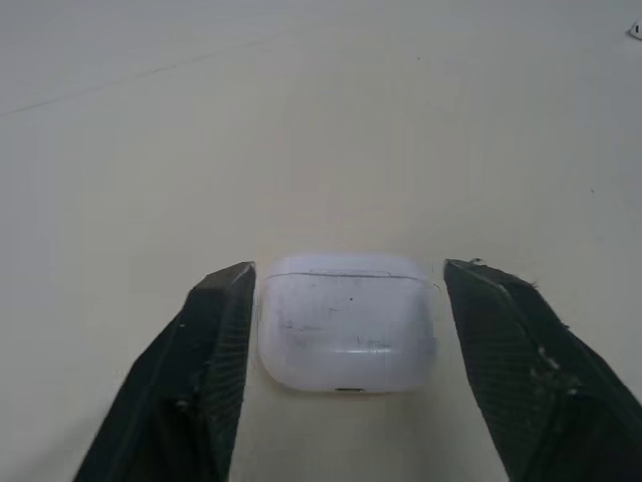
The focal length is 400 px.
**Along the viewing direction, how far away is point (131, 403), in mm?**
60 mm

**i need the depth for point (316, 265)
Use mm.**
110 mm

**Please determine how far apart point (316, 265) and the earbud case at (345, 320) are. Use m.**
0.018 m

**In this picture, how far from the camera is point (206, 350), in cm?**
6.5 cm

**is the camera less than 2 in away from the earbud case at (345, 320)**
no

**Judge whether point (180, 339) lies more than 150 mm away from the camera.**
no

